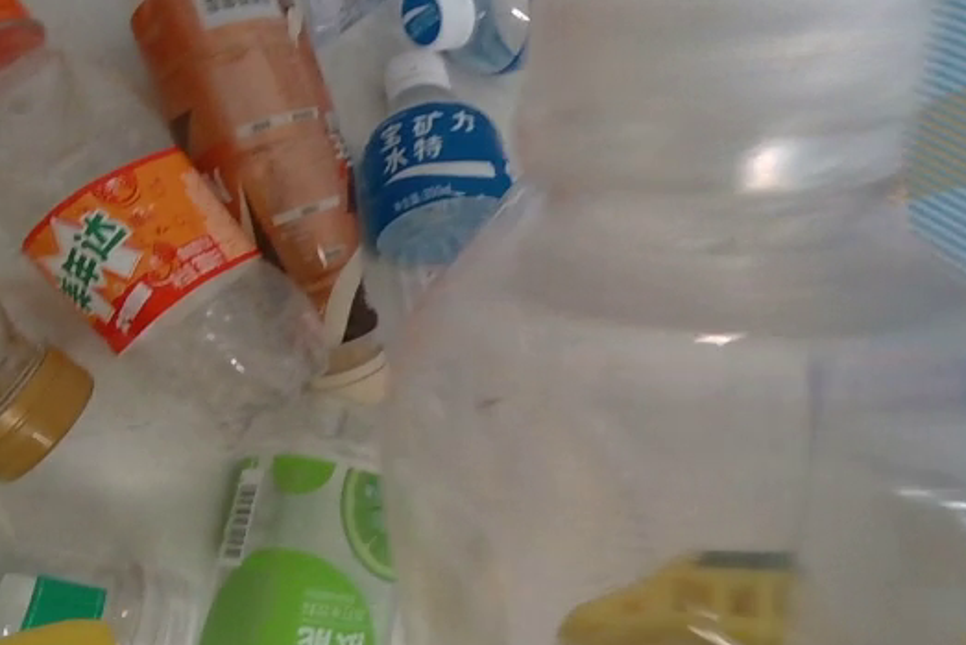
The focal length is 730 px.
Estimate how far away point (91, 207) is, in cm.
20.6
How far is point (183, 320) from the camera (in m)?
0.22
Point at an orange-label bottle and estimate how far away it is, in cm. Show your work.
Location: (141, 237)
Edge pixels: (66, 295), (211, 193)
Size in the image = √((211 − 66)² + (295 − 193)²) = 177 px
True size ≈ 5.3 cm
Distance from the camera = focal length × true size ÷ size in the image = 730 × 5.3 ÷ 177 = 21.9 cm
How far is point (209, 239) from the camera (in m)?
0.22
